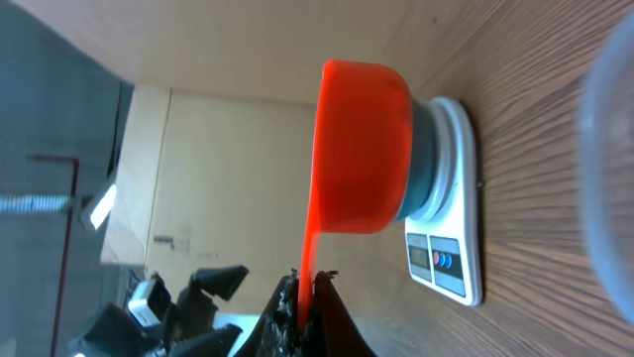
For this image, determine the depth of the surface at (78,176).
Roughly 267.2 centimetres

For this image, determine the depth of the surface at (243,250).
Roughly 113.5 centimetres

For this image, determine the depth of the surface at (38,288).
Roughly 266.8 centimetres

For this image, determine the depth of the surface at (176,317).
Roughly 41.7 centimetres

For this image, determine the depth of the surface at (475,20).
Roughly 34.3 centimetres

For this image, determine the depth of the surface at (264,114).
Roughly 112.8 centimetres

